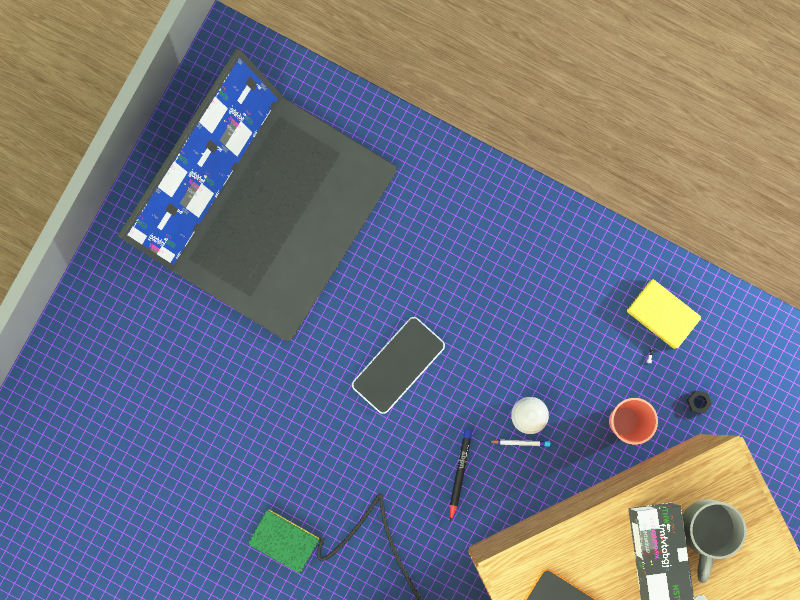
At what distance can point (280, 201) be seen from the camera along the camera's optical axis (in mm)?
2543

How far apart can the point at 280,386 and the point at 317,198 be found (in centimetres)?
29.7

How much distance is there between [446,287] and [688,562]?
62.3cm

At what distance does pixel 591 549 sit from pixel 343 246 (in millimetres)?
630

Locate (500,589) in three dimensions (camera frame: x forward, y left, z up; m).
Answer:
(2.219, -0.136, -0.392)

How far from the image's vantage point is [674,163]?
3.46 meters

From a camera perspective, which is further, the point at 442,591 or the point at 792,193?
the point at 792,193

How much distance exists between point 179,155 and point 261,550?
24.06 inches

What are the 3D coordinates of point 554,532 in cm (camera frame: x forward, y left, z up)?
(222.5, -21.0, -31.6)

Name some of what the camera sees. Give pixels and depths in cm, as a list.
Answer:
- pencil (521, 442): 252.1 cm
- cup (634, 421): 252.7 cm

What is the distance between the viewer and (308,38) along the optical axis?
3.48 meters

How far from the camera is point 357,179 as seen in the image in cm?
254.6

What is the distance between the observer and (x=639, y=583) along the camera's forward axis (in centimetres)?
221.1

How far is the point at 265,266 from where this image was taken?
253.4cm

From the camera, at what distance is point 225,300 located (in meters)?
2.53

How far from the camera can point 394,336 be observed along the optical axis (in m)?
2.53

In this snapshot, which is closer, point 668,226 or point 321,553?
point 321,553

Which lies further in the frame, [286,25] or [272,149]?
[286,25]
